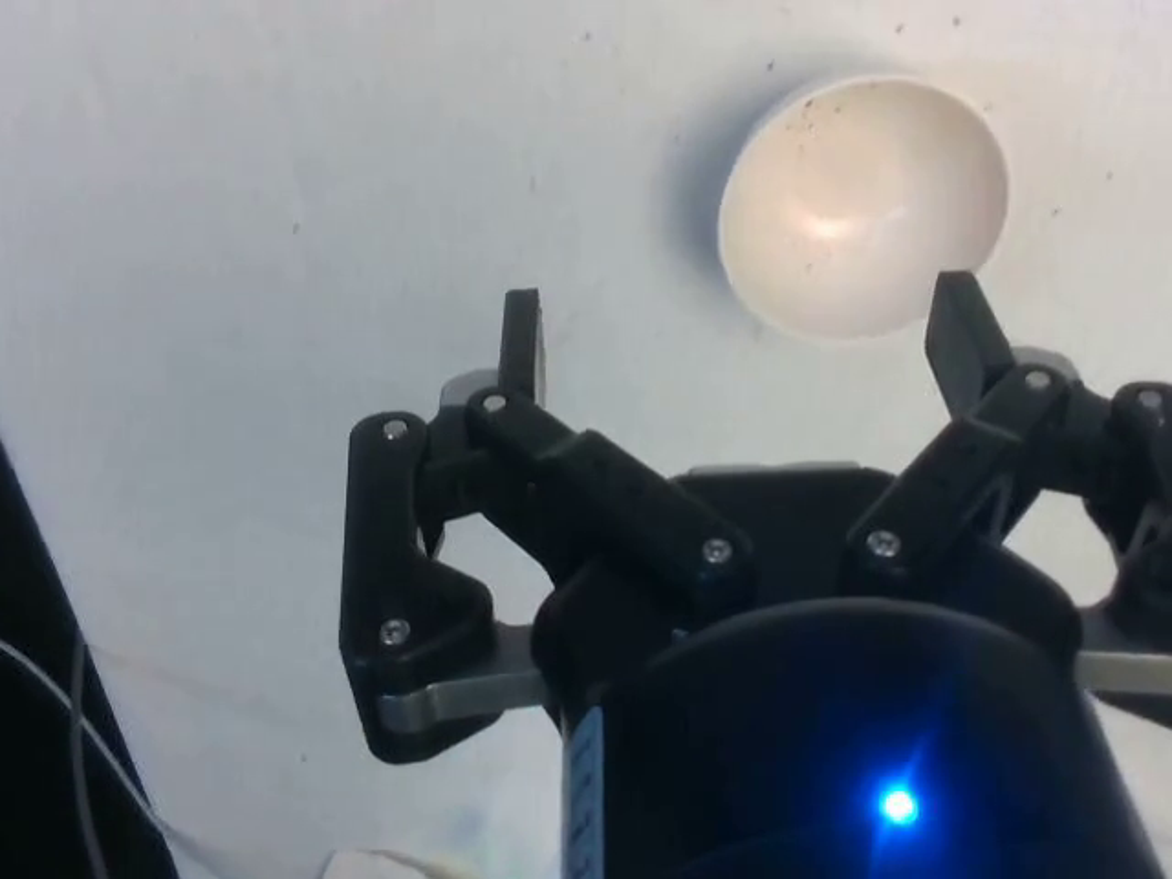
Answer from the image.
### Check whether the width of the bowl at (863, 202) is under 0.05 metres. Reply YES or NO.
NO.

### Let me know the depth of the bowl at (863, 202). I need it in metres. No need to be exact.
Maybe 0.50 metres.

